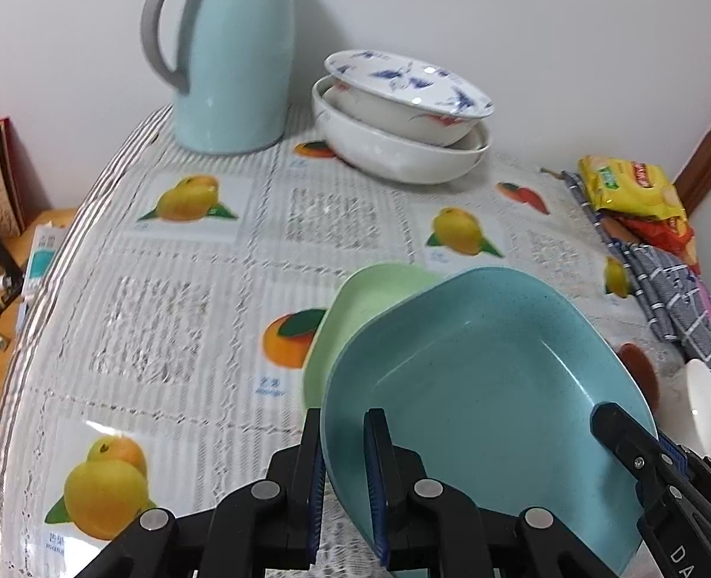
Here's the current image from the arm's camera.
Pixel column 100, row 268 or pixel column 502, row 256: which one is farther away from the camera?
pixel column 502, row 256
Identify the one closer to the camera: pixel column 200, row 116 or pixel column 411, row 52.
pixel column 200, row 116
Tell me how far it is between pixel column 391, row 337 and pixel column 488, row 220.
27.3 cm
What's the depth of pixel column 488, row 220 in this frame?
35.9 cm
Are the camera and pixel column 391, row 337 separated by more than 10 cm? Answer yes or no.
yes
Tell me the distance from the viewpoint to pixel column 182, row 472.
16.3 cm
